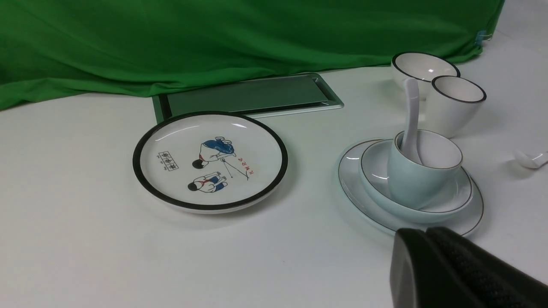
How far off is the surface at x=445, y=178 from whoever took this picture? Approximately 40.6 cm.
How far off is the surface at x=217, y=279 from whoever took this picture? Approximately 37.7 cm.
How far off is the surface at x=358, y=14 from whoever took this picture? Approximately 68.6 cm.
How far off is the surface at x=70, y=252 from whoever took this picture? Approximately 38.6 cm.
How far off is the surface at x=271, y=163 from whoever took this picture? Approximately 49.6 cm.
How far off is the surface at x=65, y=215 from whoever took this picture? Approximately 42.0 cm.
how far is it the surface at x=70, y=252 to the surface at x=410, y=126 They're about 38.1 cm apart.
